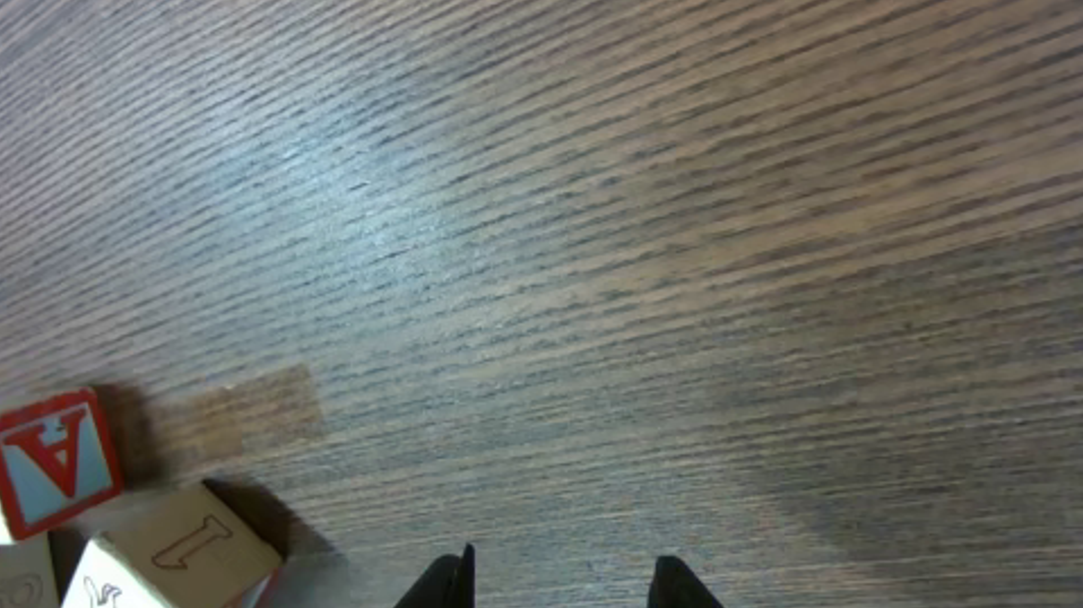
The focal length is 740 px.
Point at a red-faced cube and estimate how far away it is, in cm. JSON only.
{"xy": [12, 471], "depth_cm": 16.4}
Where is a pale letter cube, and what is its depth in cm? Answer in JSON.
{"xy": [172, 579], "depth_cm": 15.4}
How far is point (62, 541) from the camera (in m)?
0.205
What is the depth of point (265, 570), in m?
0.169
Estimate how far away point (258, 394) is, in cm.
16.6
